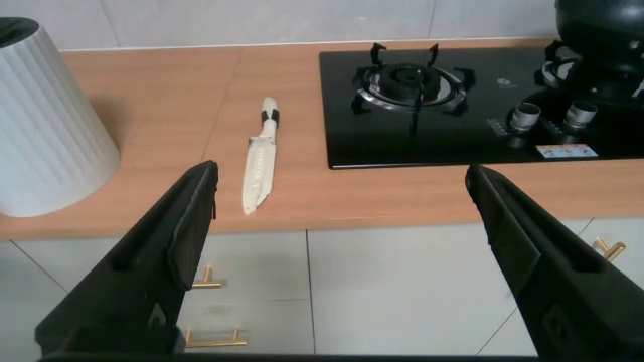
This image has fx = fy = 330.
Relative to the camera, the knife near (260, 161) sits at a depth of 18.6 in.
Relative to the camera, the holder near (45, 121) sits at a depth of 14.3 in.
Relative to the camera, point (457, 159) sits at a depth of 19.5 in.
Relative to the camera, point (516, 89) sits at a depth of 25.2 in.
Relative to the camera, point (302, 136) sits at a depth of 21.0 in.
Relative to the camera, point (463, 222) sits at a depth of 16.7 in.
